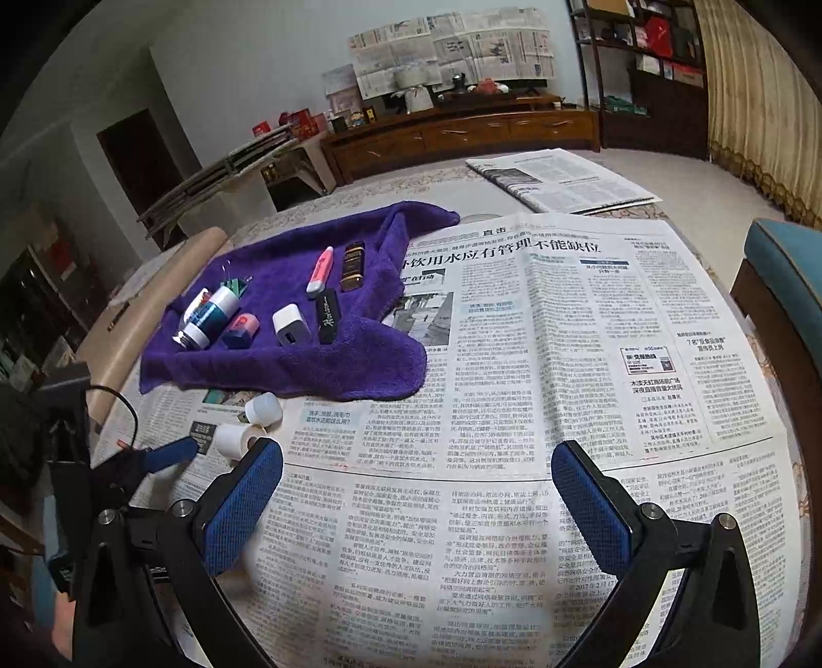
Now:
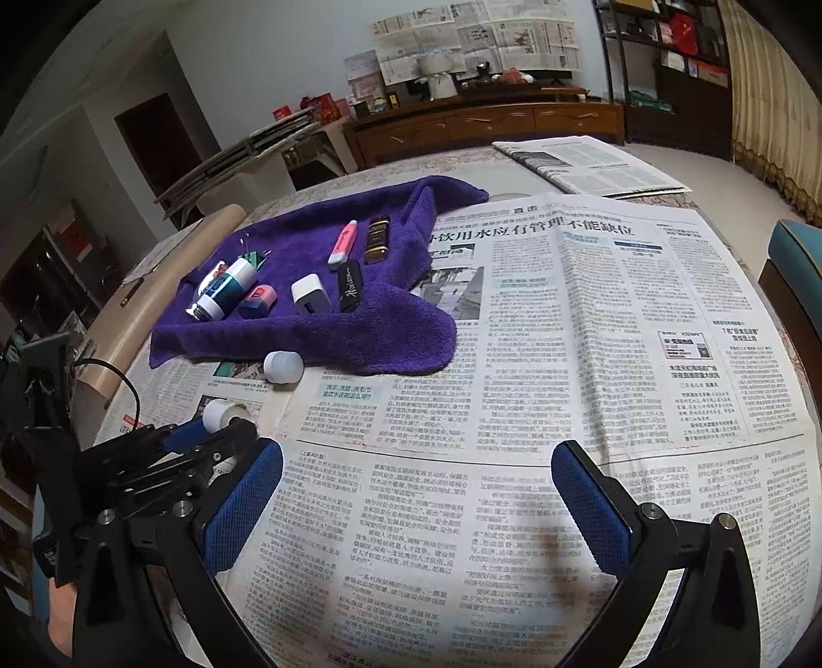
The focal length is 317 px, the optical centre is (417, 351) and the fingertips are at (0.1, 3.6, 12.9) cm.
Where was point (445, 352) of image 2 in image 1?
[416, 378]
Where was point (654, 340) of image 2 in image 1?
[616, 357]
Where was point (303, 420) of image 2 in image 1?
[290, 444]
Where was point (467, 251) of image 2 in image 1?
[438, 276]
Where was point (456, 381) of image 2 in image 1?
[428, 405]
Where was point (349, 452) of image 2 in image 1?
[332, 474]
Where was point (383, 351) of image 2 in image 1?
[358, 379]
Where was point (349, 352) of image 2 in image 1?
[327, 381]
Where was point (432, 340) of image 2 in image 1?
[404, 367]
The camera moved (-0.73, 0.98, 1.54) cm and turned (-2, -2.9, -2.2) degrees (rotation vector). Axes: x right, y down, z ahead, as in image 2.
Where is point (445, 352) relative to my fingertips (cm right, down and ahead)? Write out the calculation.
Same point in image 1: (416, 378)
Lens distortion: small
With the camera's turn undone = (416, 378) rotated by (2, 2.9, 2.2) degrees = (431, 367)
Parallax in y = 367 − 352 = 15 px
Pixels from centre = 367 − 351 = 16 px
Depth = (focal length × move down − pixels from centre × move ahead) ÷ parallax = (317 × 0.98 − 16 × 1.54) ÷ 15 = (310.66 − 24.64) ÷ 15 = 286.02 ÷ 15 = 19.1 cm
Right of the camera = (x − centre x) × depth ÷ focal length = (445 − 417) × 19.1 ÷ 317 = 1.7 cm
Down from the camera = (y − centre y) × depth ÷ focal length = (352 − 351) × 19.1 ÷ 317 = 0.1 cm
Offset = (right, down, depth) − fingertips = (1.7, 0.1, 19.1) − (0.1, 3.6, 12.9) = (1.6, -3.5, 6.2) cm
Between the fingers? no
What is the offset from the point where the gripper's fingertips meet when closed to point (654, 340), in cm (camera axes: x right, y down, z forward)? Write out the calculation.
Same point in image 1: (616, 357)
Lens distortion: too large to triangulate
Estimated depth ≈ 15.5 cm
Right of the camera ≈ 14.6 cm
Down from the camera ≈ -0.7 cm
Offset = (right, down, depth) − fingertips = (14.6, -0.7, 15.5) − (0.1, 3.6, 12.9) = (14.5, -4.3, 2.6) cm
Between the fingers? no
